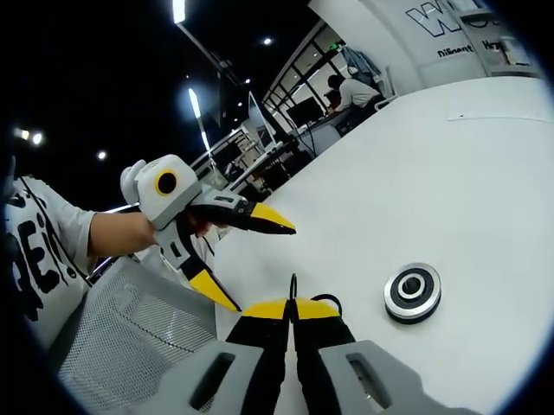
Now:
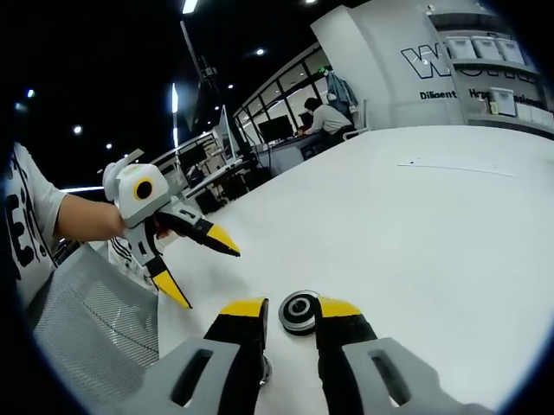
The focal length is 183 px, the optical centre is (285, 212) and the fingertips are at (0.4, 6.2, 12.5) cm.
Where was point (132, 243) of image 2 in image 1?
[164, 246]
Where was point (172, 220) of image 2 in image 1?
[207, 209]
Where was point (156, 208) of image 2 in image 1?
[186, 202]
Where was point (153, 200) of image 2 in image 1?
[181, 193]
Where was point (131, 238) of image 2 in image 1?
[162, 240]
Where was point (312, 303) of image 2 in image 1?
[426, 280]
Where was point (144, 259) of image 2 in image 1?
[179, 261]
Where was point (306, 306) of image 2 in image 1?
[421, 285]
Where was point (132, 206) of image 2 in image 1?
[157, 204]
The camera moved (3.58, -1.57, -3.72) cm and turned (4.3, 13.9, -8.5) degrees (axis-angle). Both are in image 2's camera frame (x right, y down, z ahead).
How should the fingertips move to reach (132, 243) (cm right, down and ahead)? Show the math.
Match in image 1: (164, 246)
Lens distortion: too large to triangulate
Depth by eye ≈ 16.3 cm
Right of the camera ≈ -18.5 cm
Down from the camera ≈ 3.8 cm
Offset = (right, down, depth) - fingertips = (-18.5, 3.8, 16.3) - (0.4, 6.2, 12.5) = (-18.9, -2.4, 3.8) cm
If I closed now, would that point be between the fingertips? no
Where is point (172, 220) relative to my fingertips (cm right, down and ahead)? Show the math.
Match in image 1: (207, 209)
Lens distortion: too large to triangulate
Depth by eye ≈ 21.2 cm
Right of the camera ≈ -15.0 cm
Down from the camera ≈ 1.0 cm
Offset = (right, down, depth) - fingertips = (-15.0, 1.0, 21.2) - (0.4, 6.2, 12.5) = (-15.4, -5.2, 8.7) cm
If I closed now, would that point be between the fingertips? no
